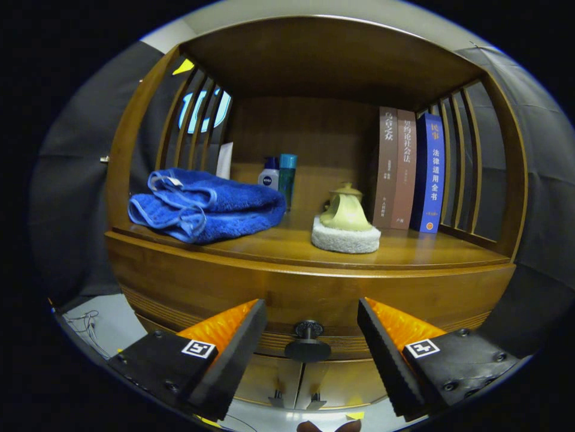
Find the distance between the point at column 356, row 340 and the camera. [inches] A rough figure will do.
5 in.
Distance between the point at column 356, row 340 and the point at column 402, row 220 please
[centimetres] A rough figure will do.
25 cm.
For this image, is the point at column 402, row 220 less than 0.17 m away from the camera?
No.
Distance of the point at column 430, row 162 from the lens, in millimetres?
265 mm.
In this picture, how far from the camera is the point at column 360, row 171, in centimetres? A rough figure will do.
45 cm.
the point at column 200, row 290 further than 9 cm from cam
Yes.
